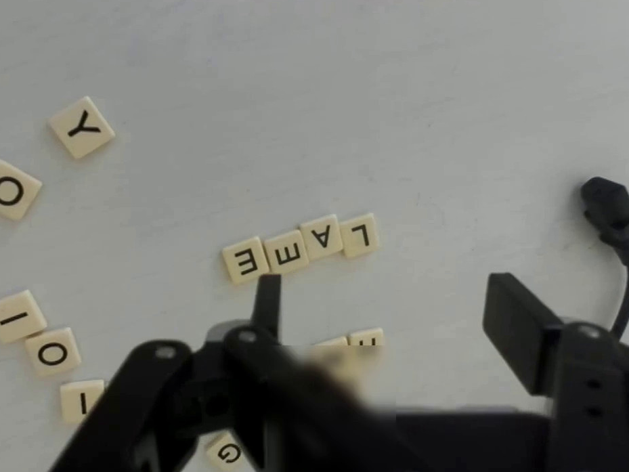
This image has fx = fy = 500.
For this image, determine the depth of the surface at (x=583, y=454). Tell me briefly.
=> Depth: 7.6 cm.
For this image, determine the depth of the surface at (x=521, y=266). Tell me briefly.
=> Depth: 29.0 cm.
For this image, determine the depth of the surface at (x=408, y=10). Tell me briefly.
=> Depth: 23.1 cm.
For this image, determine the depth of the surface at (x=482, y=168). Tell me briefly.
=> Depth: 26.5 cm.
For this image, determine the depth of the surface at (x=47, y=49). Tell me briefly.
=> Depth: 18.8 cm.
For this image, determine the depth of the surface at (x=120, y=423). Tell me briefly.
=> Depth: 8.9 cm.
